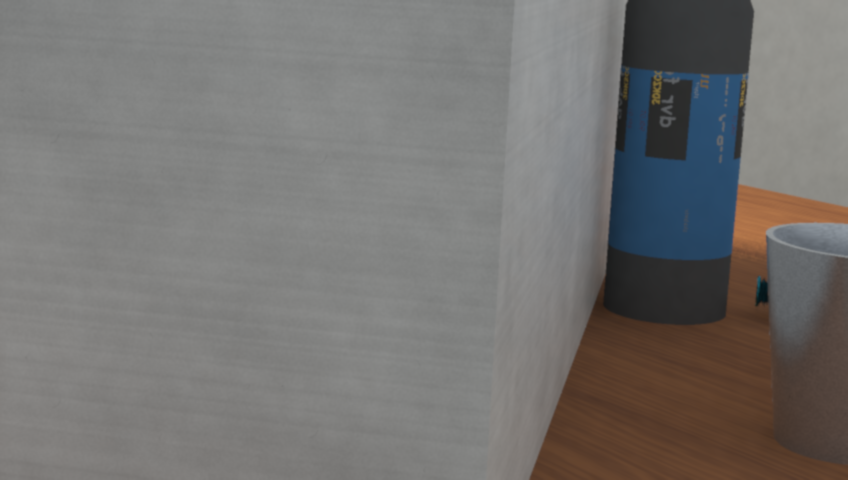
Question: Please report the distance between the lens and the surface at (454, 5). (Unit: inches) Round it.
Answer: 17 in

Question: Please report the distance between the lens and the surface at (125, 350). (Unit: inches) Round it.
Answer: 19 in

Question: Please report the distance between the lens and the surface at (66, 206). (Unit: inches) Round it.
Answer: 18 in

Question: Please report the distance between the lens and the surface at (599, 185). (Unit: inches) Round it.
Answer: 33 in

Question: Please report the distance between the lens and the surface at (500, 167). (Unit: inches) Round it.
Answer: 17 in

